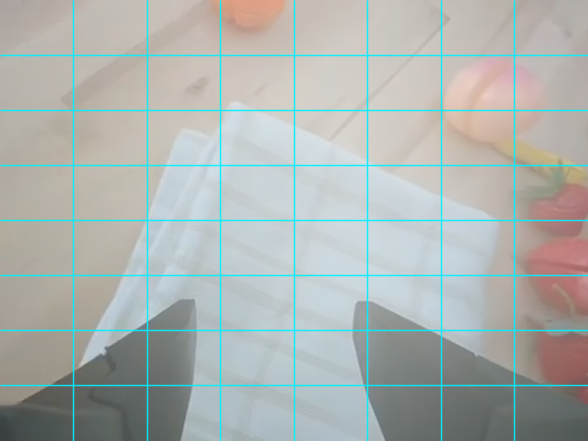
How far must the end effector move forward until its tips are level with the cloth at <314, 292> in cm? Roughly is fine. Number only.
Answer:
9
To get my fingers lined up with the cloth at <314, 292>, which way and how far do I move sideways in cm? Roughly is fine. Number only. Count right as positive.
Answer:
3
